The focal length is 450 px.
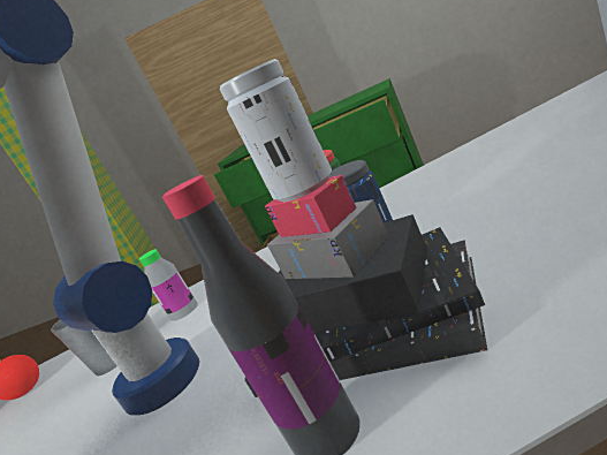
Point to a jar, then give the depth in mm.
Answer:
(277, 131), 389 mm

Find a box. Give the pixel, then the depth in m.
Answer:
(313, 210), 0.405 m

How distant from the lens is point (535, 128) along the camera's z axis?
0.79m

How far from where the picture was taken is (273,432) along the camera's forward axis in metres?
0.40

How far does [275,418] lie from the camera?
34.0 centimetres

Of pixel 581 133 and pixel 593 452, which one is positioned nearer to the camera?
pixel 581 133

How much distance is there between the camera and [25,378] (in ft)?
2.42

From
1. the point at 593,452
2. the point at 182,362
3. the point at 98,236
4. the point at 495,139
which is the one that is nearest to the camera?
the point at 98,236

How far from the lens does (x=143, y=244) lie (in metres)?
2.06

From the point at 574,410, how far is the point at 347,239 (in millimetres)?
209

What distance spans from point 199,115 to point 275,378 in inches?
74.16

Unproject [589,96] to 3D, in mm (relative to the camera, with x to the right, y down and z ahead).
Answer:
(530, -243, 817)

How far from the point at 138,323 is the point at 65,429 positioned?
7.63 inches

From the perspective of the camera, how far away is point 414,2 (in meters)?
2.55

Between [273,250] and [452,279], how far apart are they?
175 millimetres

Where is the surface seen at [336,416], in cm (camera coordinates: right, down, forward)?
(2.5, 14.2, 34.1)

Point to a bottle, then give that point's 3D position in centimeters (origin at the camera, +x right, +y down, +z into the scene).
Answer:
[266,332], at (-2.5, 7.1, 30.8)

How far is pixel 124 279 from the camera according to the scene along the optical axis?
511 mm

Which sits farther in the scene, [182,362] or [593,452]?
[593,452]

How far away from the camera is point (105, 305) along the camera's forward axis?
49.2 cm
